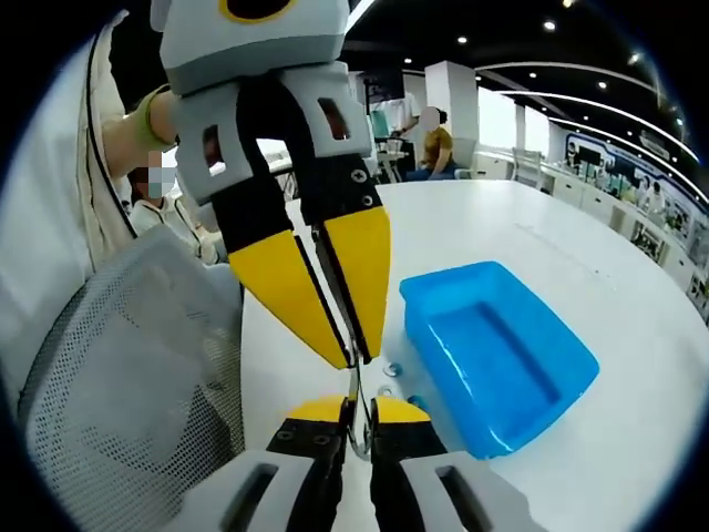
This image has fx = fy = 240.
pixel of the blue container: (494,349)
